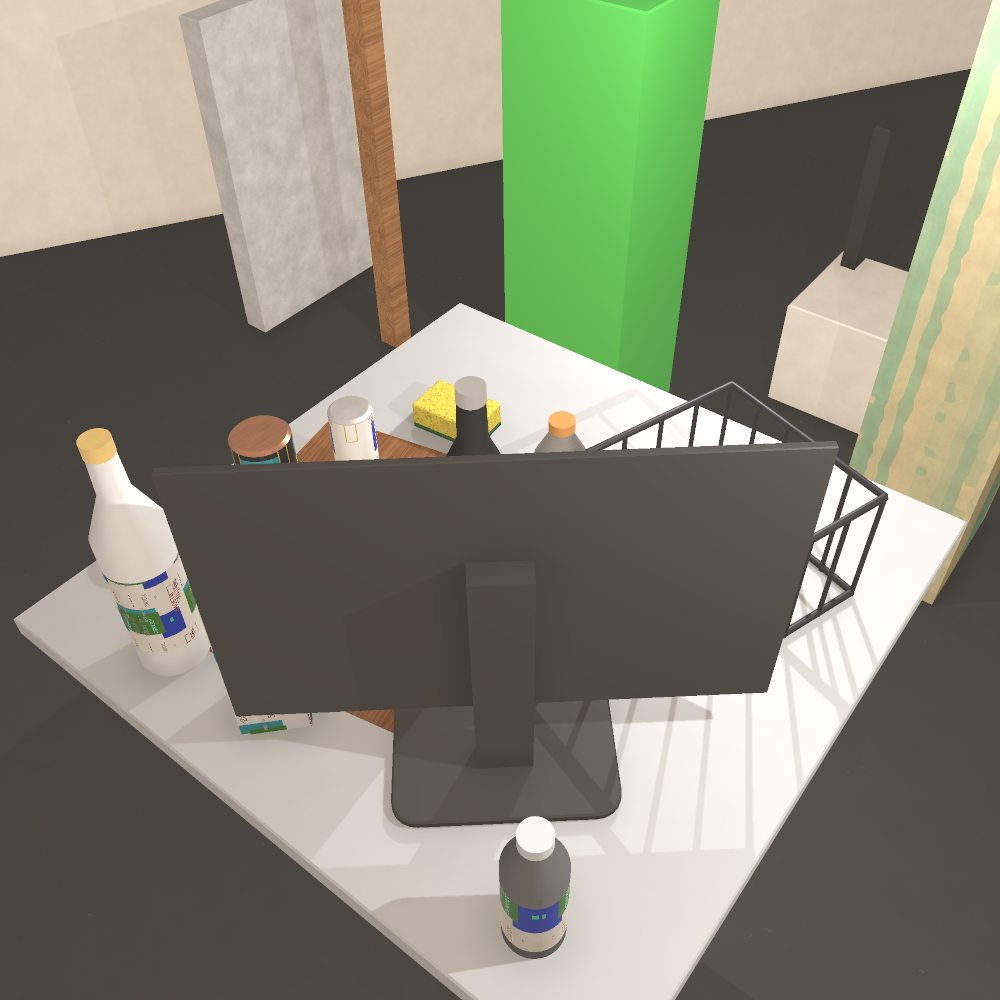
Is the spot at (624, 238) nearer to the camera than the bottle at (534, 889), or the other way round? the bottle at (534, 889)
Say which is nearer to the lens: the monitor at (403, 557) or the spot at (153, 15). the monitor at (403, 557)
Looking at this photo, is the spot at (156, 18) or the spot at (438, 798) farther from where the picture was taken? the spot at (156, 18)
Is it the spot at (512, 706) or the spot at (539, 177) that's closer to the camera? the spot at (512, 706)
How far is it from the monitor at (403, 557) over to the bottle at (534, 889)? roughly 28 centimeters
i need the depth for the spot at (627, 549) roughly 81 centimeters
